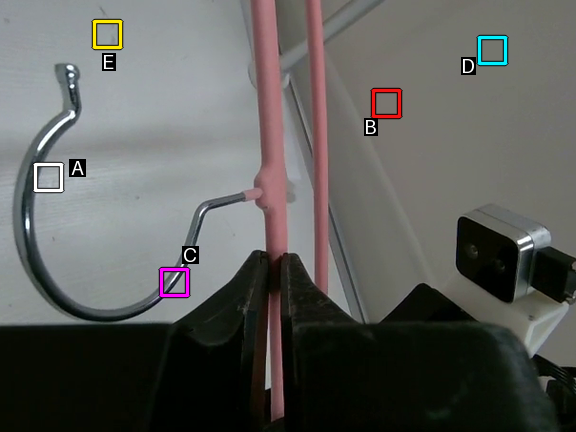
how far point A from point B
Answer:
The vector from point A to point B has a length of 458 millimetres.
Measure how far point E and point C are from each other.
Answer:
The distance separating point E and point C is roughly 276 millimetres.
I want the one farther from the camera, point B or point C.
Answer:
Of point B and point C, the one with the larger depth is point B.
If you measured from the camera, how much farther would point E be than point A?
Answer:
Behind point A, at a greater camera distance, sits point E, by 73 millimetres.
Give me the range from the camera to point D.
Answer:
From where the picture was taken, point D is about 461 millimetres away.
